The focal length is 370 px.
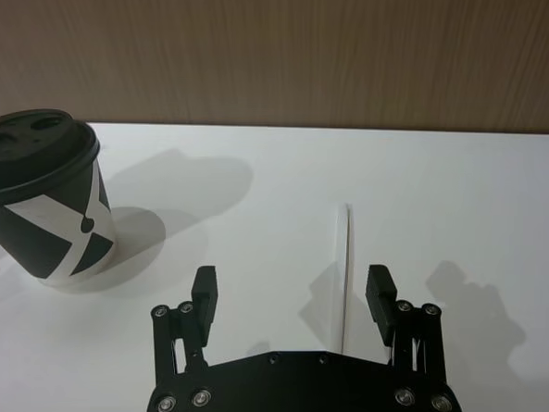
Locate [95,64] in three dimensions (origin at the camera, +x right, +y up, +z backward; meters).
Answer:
(-0.206, 0.164, -0.412)

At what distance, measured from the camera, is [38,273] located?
9.60 inches

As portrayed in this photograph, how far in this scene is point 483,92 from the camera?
0.37 meters

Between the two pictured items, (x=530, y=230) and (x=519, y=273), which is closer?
(x=519, y=273)

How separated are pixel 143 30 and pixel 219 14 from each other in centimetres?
8.8

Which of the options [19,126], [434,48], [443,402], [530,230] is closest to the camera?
[443,402]

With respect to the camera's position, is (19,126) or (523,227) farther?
(523,227)

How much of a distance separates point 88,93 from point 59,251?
0.923 feet

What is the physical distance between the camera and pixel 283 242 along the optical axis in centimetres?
28.6

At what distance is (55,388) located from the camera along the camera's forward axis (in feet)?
0.67

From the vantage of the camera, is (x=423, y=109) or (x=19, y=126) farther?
(x=423, y=109)

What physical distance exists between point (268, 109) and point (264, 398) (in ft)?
1.17

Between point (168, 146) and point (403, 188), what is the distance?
0.25m

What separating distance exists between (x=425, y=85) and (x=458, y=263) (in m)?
0.20

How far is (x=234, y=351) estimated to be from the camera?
218 mm

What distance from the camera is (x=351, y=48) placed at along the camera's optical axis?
361 millimetres

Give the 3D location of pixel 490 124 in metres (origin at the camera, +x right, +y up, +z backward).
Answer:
(0.232, 0.088, -0.391)

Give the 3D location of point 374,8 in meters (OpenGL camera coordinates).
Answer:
(0.093, 0.183, -0.334)

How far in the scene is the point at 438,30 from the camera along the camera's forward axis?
33.8 centimetres

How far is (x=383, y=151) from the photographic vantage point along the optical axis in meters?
0.38

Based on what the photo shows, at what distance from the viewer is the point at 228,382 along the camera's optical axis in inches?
4.24

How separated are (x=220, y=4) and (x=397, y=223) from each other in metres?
0.27

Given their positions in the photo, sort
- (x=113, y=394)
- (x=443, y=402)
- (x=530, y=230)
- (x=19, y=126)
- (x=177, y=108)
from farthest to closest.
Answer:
(x=177, y=108) > (x=530, y=230) > (x=19, y=126) > (x=113, y=394) > (x=443, y=402)
